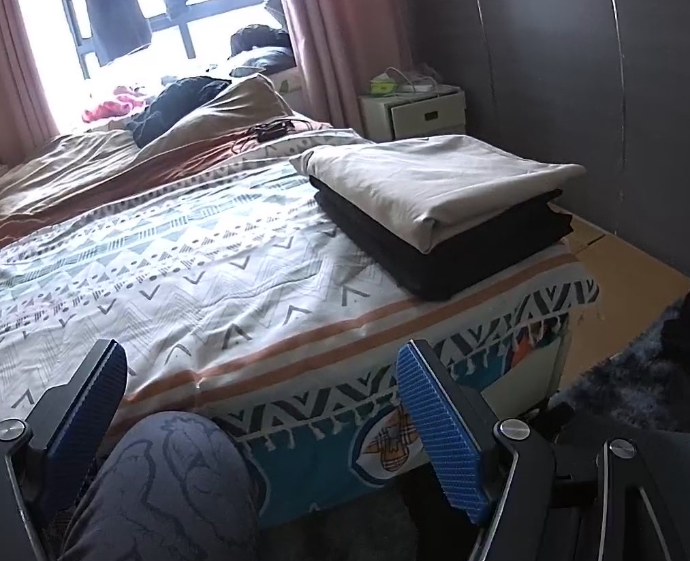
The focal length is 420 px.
1. Which has the larger depth value, the surface at (291,387) or the surface at (527,137)?
the surface at (527,137)
2. Please compute the straight-line distance between the surface at (302,408) and the surface at (462,105).
1.57m
3. From the surface at (10,322), how far is the surface at (15,291)?
0.14m
4. Compute the norm of the vector from the surface at (527,137) to the surface at (321,374).
1.35m
5. Identify the one closer to the camera: the surface at (15,291) or the surface at (321,374).
the surface at (321,374)
6. Give me the range from the camera to the surface at (10,322).
0.59m
7. Please identify which of the surface at (462,105) and the surface at (302,408) is nearest the camera.
the surface at (302,408)
